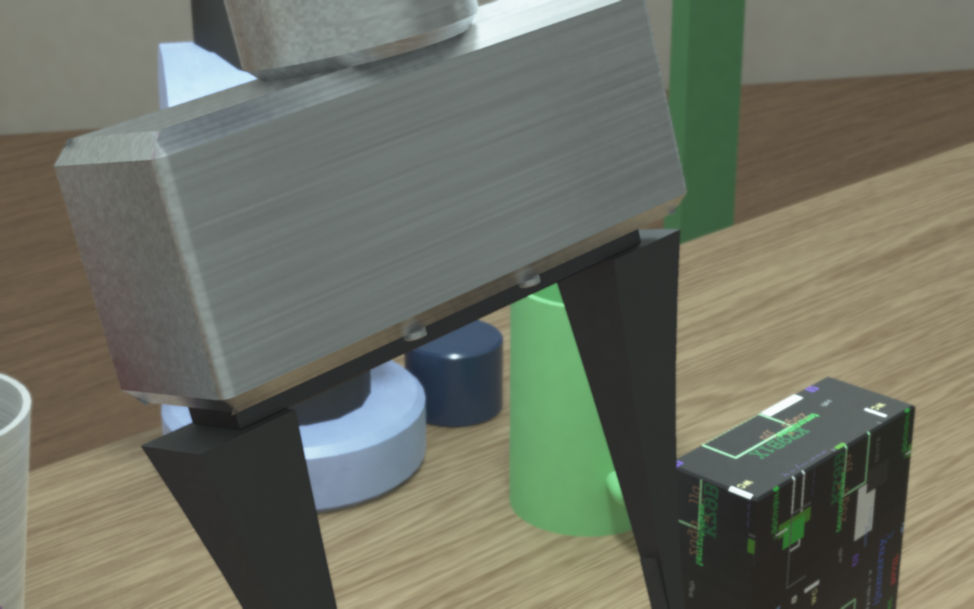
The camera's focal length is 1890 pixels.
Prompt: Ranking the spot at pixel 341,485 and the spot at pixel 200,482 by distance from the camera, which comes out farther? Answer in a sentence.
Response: Between the spot at pixel 341,485 and the spot at pixel 200,482, the greater distance from the camera belongs to the spot at pixel 341,485.

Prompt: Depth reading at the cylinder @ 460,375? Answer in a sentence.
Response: The camera sees the cylinder @ 460,375 at a depth of 966 mm.

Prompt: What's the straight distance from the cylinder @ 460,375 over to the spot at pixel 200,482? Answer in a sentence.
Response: The real-world distance between the cylinder @ 460,375 and the spot at pixel 200,482 is approximately 598 mm.

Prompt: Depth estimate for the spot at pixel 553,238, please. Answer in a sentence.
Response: The spot at pixel 553,238 lies at roughly 411 mm from the camera.

